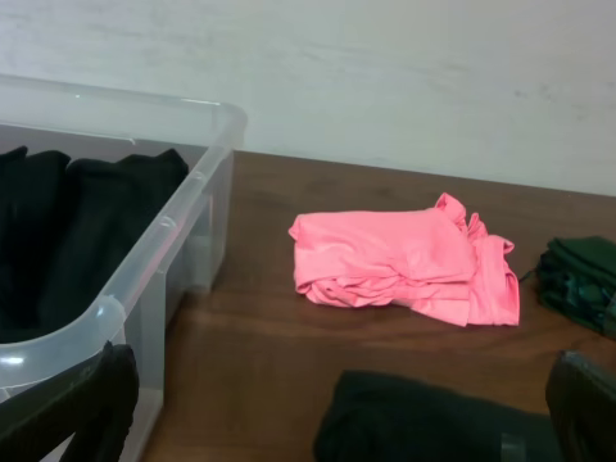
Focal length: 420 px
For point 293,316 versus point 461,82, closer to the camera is point 293,316.
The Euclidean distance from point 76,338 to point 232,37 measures 19.0 in.
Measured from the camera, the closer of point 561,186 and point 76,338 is point 76,338.
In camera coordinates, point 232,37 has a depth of 21.1 in.
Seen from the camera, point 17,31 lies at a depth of 21.7 in.
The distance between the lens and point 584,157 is 23.0 in.
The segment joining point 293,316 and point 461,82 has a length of 15.8 in.
